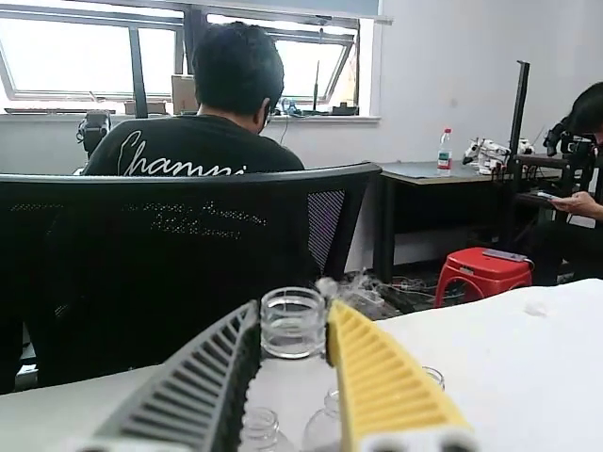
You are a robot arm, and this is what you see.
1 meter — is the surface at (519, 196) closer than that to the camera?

no

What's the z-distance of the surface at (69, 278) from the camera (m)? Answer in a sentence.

The range from the camera to the surface at (69, 278) is 0.53 meters.

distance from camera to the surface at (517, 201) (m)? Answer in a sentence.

In camera coordinates, the surface at (517, 201) has a depth of 1.89 meters.

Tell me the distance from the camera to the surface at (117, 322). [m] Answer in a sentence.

Seen from the camera, the surface at (117, 322) lies at a depth of 0.57 meters.

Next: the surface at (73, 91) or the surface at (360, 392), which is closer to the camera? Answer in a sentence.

Between the surface at (360, 392) and the surface at (73, 91), the nearer to the camera turns out to be the surface at (360, 392).

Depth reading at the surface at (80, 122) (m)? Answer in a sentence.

The range from the camera to the surface at (80, 122) is 1.82 meters.

